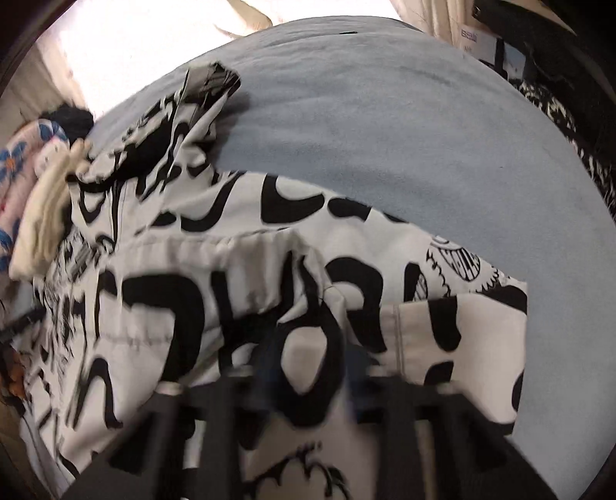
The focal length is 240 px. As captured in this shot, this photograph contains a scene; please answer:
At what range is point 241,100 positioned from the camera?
10.33 inches

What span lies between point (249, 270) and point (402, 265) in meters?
0.081

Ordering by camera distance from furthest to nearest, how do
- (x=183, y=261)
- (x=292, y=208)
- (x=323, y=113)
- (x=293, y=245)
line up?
(x=323, y=113), (x=292, y=208), (x=293, y=245), (x=183, y=261)

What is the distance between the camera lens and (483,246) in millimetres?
124

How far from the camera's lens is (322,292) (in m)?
0.114

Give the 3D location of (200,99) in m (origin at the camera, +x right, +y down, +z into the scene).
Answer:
(-0.121, -0.186, 0.196)

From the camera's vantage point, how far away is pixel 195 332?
0.103 m

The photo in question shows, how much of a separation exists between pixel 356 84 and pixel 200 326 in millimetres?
302

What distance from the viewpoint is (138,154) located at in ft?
0.704

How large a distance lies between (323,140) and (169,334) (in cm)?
19.1

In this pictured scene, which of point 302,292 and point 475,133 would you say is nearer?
point 302,292

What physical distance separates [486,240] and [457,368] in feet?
0.287

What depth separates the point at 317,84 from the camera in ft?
0.794

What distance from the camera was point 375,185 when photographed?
15.9 cm

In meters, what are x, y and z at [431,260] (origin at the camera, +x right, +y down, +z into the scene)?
(0.069, -0.002, 0.120)

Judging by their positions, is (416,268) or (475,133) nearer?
(416,268)

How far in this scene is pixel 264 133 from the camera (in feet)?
0.697

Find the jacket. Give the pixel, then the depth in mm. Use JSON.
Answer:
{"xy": [231, 250], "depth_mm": 109}
